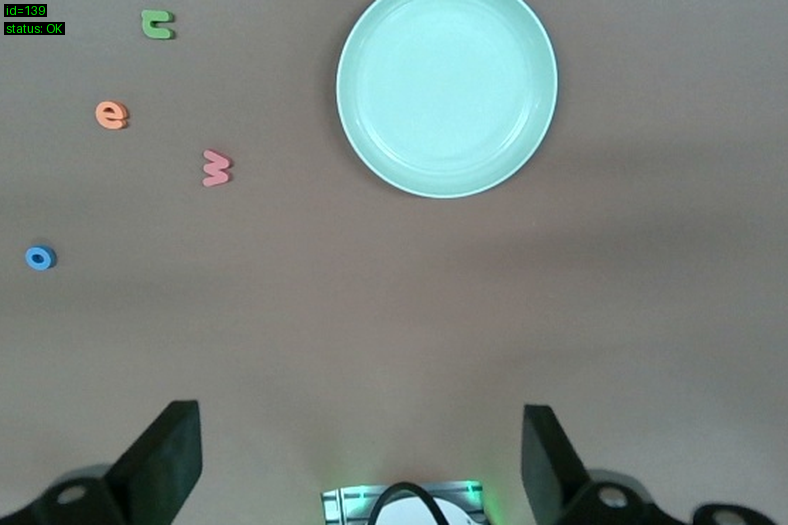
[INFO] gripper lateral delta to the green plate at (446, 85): 55 millimeters to the right
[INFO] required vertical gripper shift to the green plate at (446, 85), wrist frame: 141 millimeters up
